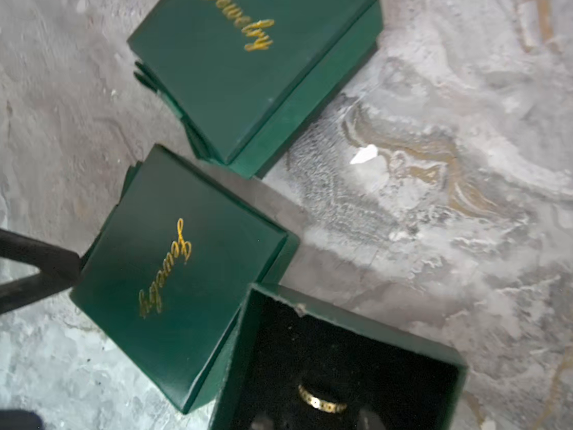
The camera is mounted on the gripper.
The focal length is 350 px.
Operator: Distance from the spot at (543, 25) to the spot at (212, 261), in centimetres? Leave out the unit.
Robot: 17.0
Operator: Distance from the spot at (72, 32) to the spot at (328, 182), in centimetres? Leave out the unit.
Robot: 20.4
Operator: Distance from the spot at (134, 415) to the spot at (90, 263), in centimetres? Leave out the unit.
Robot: 7.5
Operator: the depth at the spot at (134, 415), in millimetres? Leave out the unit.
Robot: 177
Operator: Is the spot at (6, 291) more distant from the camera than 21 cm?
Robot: No.
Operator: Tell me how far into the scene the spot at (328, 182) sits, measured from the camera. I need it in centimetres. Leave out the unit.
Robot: 16.3
